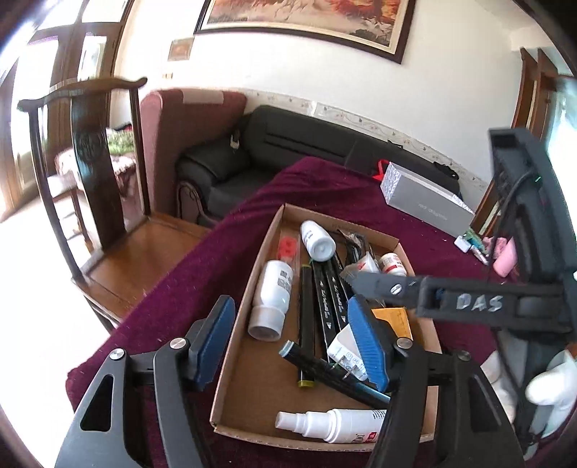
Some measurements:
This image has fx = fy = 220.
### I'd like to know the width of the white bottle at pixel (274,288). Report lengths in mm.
32mm.

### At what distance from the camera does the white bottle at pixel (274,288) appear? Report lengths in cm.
19.3cm.

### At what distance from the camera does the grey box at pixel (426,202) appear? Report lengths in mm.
516mm.

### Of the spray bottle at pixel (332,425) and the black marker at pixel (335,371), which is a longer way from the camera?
The black marker.

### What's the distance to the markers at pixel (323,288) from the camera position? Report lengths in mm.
229mm.

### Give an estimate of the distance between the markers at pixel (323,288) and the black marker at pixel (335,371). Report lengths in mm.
99mm.

